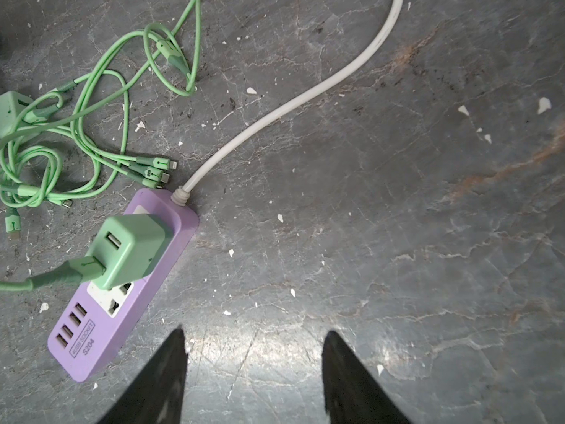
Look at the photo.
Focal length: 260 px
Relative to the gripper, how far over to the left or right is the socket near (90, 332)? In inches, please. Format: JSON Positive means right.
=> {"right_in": -5.2}
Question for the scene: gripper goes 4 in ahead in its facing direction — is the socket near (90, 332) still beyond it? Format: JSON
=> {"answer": false}
